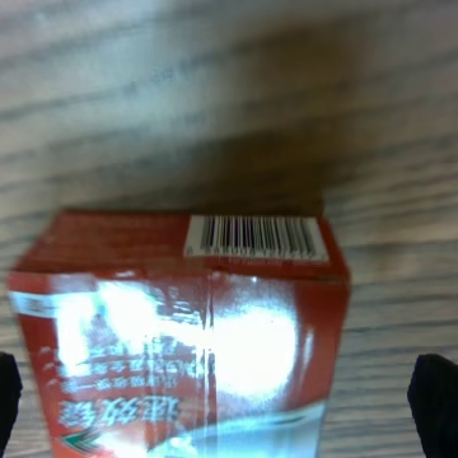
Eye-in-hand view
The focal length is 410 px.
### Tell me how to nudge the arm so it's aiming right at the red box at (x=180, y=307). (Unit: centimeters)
0.6 centimeters to the left, then 2.1 centimeters up

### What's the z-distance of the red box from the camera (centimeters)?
8.4 centimeters

